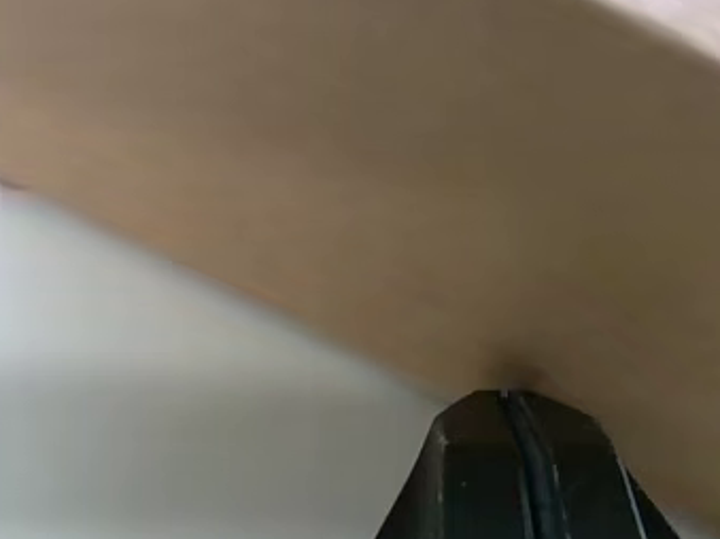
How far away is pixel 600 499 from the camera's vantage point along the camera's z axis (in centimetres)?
6.5

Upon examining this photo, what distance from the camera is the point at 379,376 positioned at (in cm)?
11.0

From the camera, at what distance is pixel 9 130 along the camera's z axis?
11.2 cm

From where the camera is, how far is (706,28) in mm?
60

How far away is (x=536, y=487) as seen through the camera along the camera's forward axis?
68 mm

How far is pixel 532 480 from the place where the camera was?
69 millimetres

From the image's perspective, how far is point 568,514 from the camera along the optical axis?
0.209ft

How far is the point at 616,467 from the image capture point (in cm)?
6.9

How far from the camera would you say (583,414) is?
0.077 meters
